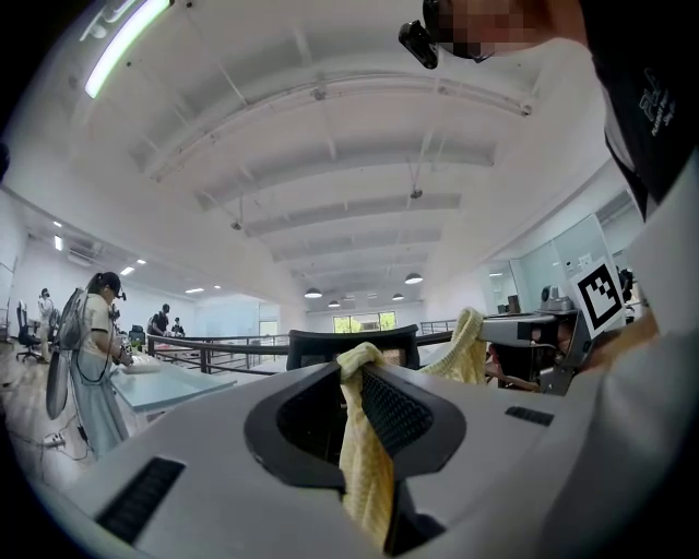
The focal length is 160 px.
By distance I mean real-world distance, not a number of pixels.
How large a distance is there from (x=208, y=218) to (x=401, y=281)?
724.6 cm

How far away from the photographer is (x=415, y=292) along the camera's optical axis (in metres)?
7.179

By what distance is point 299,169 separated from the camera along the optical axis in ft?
8.382

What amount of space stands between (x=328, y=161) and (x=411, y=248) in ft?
14.013

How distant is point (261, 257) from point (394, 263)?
5004mm

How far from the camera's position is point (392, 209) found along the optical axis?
12.626ft

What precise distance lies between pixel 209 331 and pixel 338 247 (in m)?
5.785

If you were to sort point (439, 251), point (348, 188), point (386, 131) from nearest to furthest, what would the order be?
point (386, 131) → point (348, 188) → point (439, 251)

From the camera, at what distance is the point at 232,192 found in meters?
2.679

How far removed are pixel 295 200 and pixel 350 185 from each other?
1273mm

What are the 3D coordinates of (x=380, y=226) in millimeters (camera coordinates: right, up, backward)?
(934, 1593, -4696)

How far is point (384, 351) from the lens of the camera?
0.367 metres

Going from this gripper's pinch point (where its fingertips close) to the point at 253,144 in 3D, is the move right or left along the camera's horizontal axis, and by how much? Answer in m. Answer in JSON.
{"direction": "left", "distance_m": 1.493}

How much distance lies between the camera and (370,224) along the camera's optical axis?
14.961ft

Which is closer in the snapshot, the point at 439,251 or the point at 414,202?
the point at 414,202

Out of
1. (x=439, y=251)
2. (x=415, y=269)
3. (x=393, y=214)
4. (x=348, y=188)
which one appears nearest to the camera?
(x=348, y=188)

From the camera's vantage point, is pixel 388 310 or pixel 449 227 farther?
pixel 388 310

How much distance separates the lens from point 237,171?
2.337 m

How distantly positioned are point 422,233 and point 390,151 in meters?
3.329

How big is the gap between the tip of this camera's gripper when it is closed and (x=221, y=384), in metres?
1.513

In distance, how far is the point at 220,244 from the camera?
3.474m

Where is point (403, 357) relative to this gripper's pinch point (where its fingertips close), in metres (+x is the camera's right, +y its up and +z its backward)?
(0.127, -0.138, -0.265)

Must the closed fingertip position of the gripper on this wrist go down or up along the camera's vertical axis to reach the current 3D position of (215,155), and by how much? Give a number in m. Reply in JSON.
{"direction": "up", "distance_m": 2.116}

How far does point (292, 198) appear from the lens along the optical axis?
131.83 inches

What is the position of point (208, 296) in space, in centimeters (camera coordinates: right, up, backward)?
(-545.4, -62.6, -524.3)

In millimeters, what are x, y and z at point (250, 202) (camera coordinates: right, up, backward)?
(-2224, 1766, -3214)

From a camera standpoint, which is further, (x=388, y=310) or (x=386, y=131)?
(x=388, y=310)
